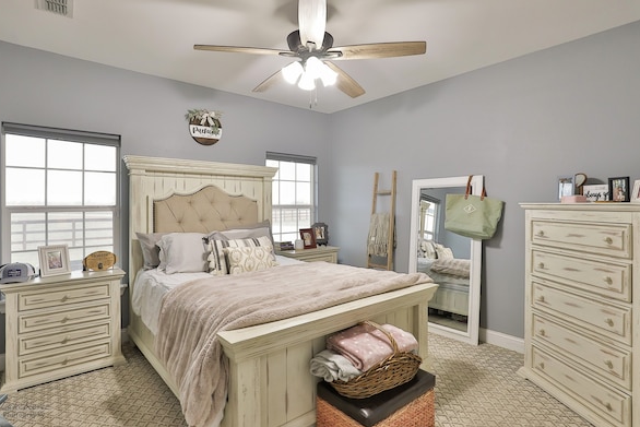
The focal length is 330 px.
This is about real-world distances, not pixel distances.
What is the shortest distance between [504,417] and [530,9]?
2648mm

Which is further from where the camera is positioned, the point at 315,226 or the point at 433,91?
the point at 315,226

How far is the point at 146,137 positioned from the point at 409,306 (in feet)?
9.47

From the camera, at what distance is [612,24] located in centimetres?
242

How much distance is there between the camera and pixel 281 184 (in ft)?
14.6

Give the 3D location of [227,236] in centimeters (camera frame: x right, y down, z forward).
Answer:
(-88, 22, 317)

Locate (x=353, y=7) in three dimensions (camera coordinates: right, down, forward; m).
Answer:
(0.22, -1.34, 2.14)

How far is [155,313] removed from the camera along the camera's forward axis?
93.9 inches

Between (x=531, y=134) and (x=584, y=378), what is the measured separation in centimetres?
191

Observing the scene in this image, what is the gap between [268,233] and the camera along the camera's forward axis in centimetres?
350

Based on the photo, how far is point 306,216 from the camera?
4754 millimetres

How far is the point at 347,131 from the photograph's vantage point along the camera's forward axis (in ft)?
15.0

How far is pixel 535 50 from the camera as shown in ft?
9.34

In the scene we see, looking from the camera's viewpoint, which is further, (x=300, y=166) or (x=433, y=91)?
(x=300, y=166)

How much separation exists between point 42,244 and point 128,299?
33.9 inches

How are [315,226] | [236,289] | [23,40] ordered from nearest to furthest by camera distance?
[236,289], [23,40], [315,226]

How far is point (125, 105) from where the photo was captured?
314 cm

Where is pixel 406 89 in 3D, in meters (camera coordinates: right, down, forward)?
(0.99, -1.42, 3.79)

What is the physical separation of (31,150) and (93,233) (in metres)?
0.85

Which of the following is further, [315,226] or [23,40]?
[315,226]

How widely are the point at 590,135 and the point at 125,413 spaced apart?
3.85 m

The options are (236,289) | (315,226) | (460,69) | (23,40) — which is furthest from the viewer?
(315,226)

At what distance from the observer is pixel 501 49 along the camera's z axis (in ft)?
9.23
